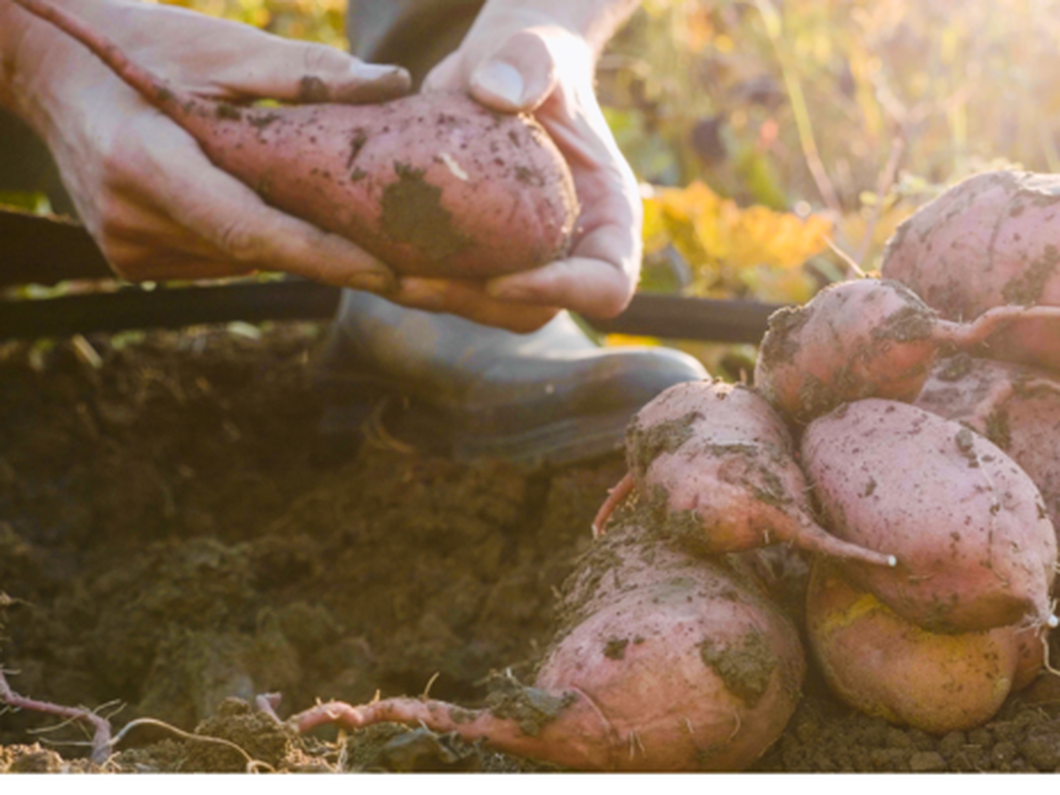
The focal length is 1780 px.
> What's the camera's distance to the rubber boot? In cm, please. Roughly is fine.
102
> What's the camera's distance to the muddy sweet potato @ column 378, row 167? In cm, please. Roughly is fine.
78
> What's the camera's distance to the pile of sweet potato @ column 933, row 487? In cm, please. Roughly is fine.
63
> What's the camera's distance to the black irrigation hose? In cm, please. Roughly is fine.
108
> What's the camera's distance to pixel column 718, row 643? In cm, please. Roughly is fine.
63
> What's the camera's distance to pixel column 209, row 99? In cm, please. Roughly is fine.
81
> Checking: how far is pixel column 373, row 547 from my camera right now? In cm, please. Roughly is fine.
93
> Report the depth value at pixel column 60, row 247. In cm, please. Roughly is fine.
109
